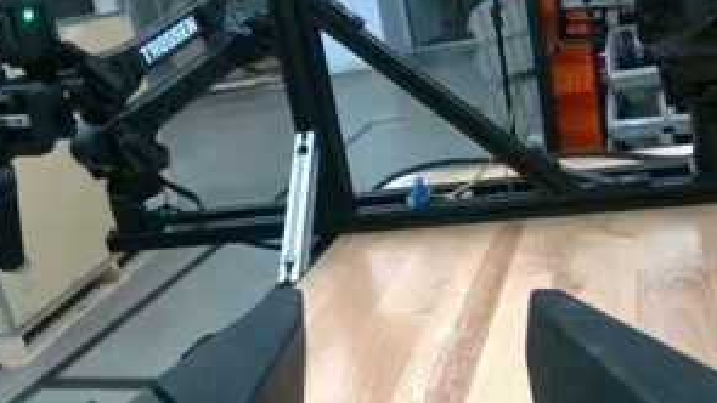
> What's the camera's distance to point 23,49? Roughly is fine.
Around 75 centimetres
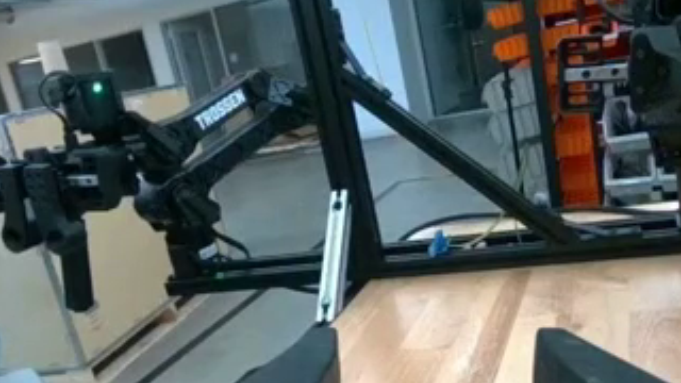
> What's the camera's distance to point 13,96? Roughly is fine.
Around 486 centimetres
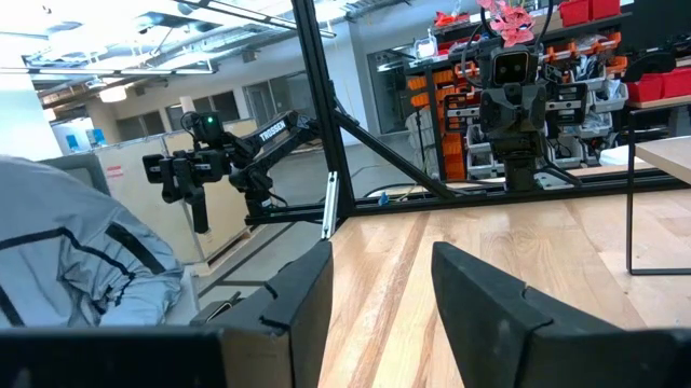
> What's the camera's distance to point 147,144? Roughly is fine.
Around 249 centimetres
